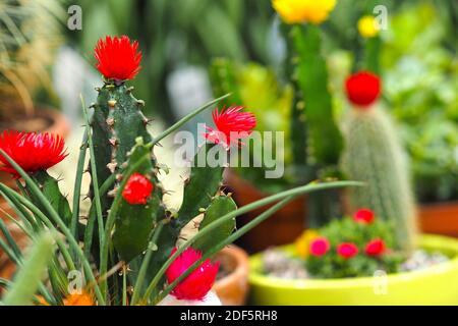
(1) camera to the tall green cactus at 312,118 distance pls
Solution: 34.2 inches.
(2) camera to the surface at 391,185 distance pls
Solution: 34.6 inches.
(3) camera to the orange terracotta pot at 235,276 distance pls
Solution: 31.1 inches.
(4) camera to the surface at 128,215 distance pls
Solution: 22.1 inches.
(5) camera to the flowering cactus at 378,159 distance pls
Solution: 34.5 inches.
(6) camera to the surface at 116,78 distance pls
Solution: 22.5 inches.
